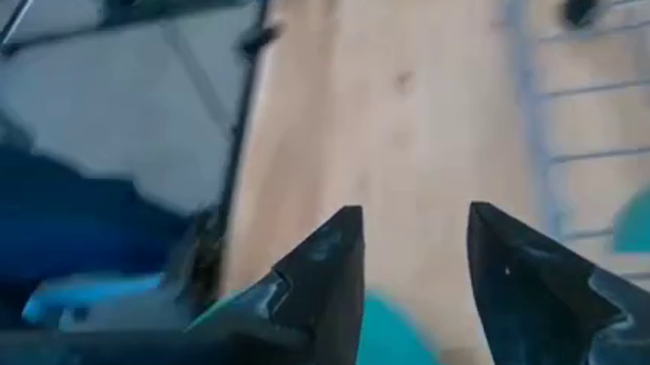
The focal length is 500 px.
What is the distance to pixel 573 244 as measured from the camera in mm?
383

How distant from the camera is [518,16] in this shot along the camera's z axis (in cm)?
51.2

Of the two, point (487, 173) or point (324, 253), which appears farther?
point (487, 173)

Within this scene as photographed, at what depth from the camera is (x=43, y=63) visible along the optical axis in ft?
6.989

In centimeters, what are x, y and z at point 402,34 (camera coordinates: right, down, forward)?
(8.9, -16.9, 55.5)

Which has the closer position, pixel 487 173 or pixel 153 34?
pixel 487 173

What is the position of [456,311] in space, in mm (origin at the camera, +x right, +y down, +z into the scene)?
(103, 100, 391)

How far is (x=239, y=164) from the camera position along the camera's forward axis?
0.540m

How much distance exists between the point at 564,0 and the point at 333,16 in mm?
268

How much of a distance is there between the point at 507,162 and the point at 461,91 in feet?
0.311

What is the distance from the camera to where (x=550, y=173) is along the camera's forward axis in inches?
16.43

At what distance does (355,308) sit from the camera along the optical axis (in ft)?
0.331

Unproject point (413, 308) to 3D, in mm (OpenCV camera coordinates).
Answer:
(71, 100, 403)

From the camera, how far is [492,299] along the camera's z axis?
89 millimetres

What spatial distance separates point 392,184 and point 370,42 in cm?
19.1

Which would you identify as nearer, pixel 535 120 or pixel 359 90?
pixel 535 120

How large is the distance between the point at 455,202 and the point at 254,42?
34.0 cm

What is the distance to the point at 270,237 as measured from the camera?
48.1 cm

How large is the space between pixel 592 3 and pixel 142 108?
1.588 meters

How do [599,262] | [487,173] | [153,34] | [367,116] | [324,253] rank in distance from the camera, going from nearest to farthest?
[324,253]
[599,262]
[487,173]
[367,116]
[153,34]

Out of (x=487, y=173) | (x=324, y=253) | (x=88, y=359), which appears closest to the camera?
(x=88, y=359)

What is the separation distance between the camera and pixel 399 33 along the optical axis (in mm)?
557

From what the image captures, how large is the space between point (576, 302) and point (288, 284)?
0.039 m
